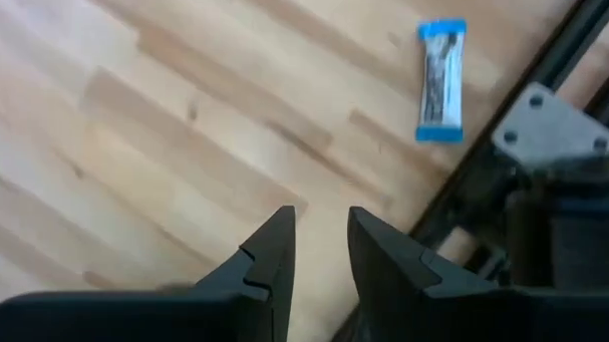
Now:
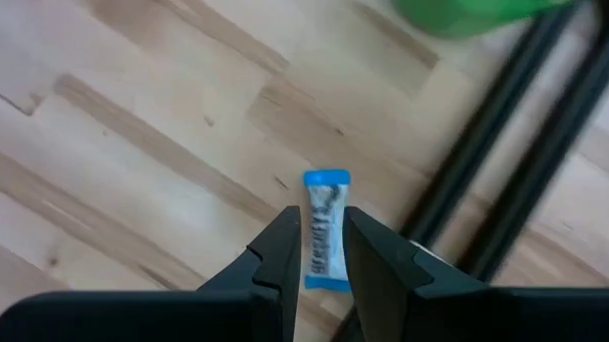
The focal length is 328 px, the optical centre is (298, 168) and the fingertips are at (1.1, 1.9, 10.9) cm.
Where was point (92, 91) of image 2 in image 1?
out of view
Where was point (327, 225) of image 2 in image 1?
[443, 73]
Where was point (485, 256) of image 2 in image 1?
out of view
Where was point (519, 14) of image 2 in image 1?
out of view
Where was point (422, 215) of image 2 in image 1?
[544, 61]
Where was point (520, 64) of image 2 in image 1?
out of view
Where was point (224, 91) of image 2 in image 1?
out of view
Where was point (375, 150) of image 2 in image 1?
out of view
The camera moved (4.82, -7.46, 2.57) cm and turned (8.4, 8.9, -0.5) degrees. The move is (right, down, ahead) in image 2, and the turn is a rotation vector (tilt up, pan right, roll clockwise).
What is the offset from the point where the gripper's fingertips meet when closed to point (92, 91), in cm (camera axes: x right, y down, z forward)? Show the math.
Same point in image 1: out of view, so can't triangulate
Depth by eye ≈ 24.0 cm
Right of the camera ≈ -15.3 cm
Down from the camera ≈ -5.7 cm
Offset = (right, down, depth) - fingertips = (-15.3, -5.7, 24.0) - (1.1, 1.9, 10.9) = (-16.4, -7.6, 13.1) cm
Would closing now pinch that exact spot? no
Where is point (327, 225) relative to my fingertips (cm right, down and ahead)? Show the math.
Same point in image 1: (443, 73)
Lens distortion: small
Corrected for the turn = (443, 73) rotated by (-8.4, -8.9, 0.5) degrees = (383, 128)
Shift in y = 128 - 225 = -97 px
Pixels from centre = 128 - 168 = -40 px
Depth = (focal length × move down - pixels from centre × move ahead) / shift = (328 × (-7.46) - (-40) × 2.57) / (-97) = (-2446.88 - (-102.8)) / (-97) = -2344.08 / (-97) = 24.2 cm
Right of the camera = (x - centre x) × depth / focal length = (327 - 298) × 24.2 / 328 = 2.1 cm
Down from the camera = (y - centre y) × depth / focal length = (225 - 168) × 24.2 / 328 = 4.2 cm
Offset = (right, down, depth) - fingertips = (2.1, 4.2, 24.2) - (1.1, 1.9, 10.9) = (1.0, 2.3, 13.3) cm
Would closing now pinch that exact spot? no
